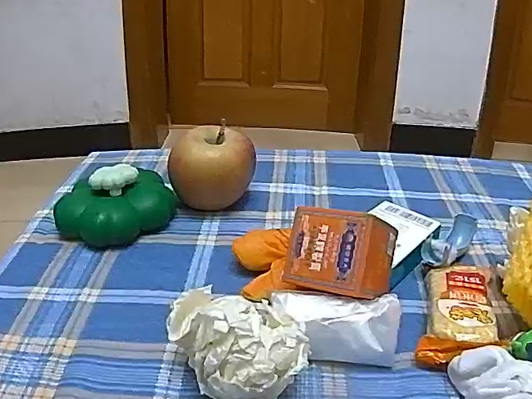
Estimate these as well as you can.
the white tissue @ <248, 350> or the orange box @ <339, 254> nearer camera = The white tissue.
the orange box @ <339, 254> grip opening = 5.6 centimeters.
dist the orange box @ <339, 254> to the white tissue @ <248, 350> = 8.0 centimeters.
